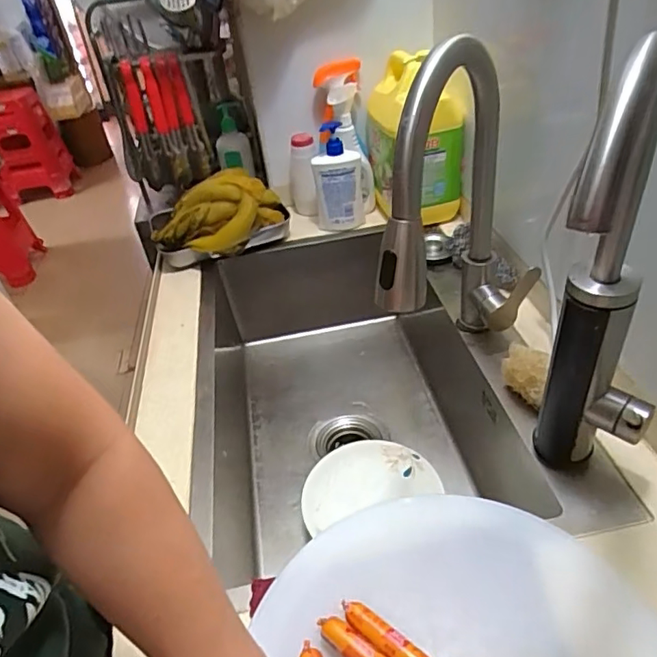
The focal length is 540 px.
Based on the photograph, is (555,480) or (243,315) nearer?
(555,480)

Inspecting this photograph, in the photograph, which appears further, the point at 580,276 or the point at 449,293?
the point at 449,293

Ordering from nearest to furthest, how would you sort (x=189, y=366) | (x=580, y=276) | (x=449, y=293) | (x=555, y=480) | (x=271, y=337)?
(x=580, y=276)
(x=555, y=480)
(x=189, y=366)
(x=449, y=293)
(x=271, y=337)

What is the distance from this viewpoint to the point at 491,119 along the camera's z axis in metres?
0.58

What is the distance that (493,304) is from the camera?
679 millimetres

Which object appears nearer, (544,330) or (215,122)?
(544,330)

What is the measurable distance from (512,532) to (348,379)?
0.53 meters

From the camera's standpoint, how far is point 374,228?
1027 millimetres

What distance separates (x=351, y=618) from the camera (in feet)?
1.47

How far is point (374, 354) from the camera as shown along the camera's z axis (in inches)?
41.11

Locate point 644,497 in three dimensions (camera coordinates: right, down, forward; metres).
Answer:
(0.314, 0.168, 0.532)

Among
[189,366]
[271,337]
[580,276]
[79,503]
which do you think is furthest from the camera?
[271,337]

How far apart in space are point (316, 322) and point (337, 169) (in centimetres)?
34.7

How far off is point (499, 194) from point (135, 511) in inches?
37.03

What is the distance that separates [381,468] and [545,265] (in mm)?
367

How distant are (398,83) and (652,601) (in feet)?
2.72

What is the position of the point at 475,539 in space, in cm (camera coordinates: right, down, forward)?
(13.8, 19.8, 50.2)

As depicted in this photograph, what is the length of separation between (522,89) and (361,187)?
0.32 meters

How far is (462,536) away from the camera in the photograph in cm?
50.6

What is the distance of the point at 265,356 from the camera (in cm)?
107.3

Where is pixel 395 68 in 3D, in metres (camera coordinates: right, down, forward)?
(0.121, -0.471, 0.965)

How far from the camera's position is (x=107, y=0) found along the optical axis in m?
1.03

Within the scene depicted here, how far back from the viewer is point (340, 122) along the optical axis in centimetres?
97.4
